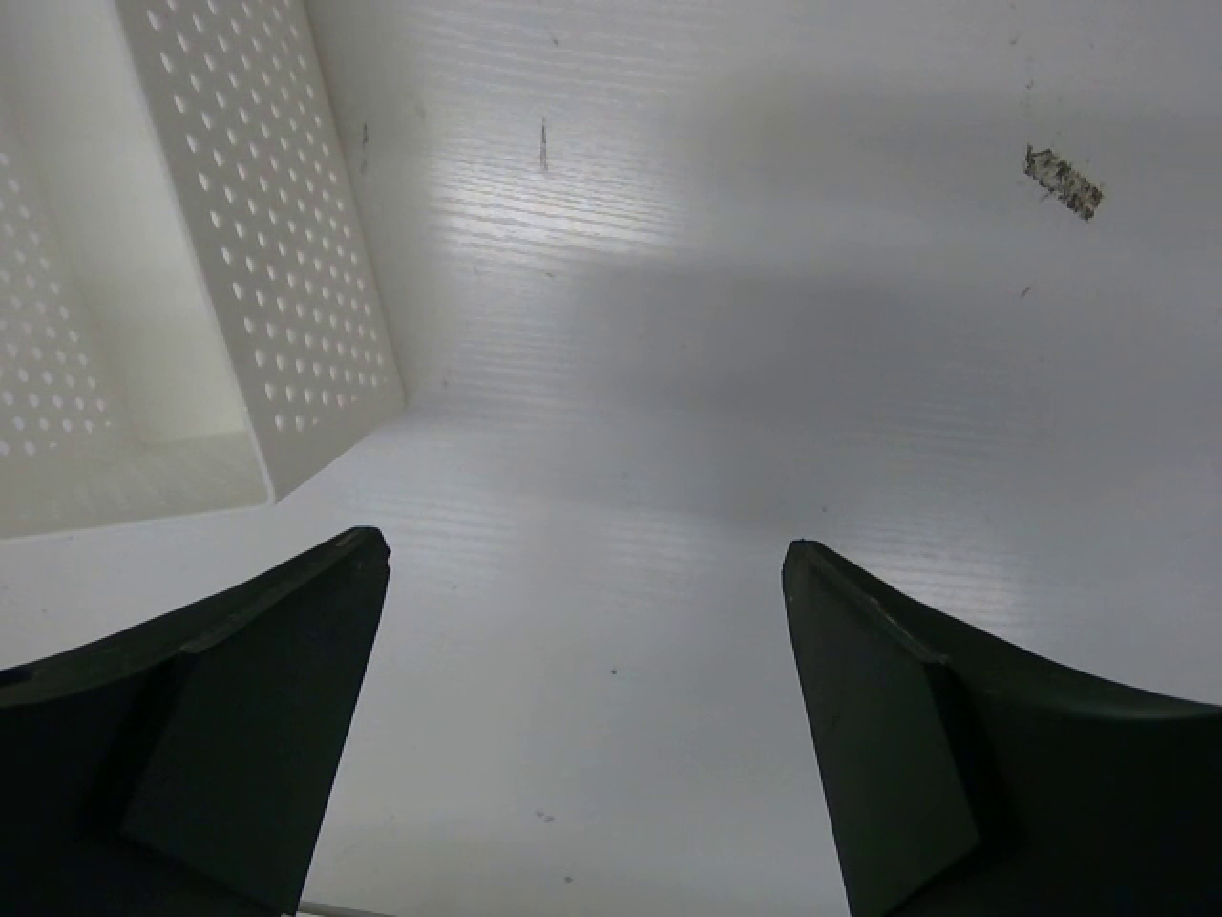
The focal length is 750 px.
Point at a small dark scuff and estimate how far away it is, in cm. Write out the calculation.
Location: (1054, 172)
Endpoints: (1025, 156), (1097, 206)
Size in pixels = √((1097 − 1025)² + (206 − 156)²) = 88 px
Actual size ≈ 3.0 cm
Depth = focal length × actual size ÷ size in pixels = 750 × 3.0 ÷ 88 = 25.6 cm
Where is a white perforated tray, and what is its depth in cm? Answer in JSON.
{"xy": [197, 354], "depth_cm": 29.4}
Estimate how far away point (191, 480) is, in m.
0.24
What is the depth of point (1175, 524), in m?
0.28
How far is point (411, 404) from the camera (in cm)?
29.4
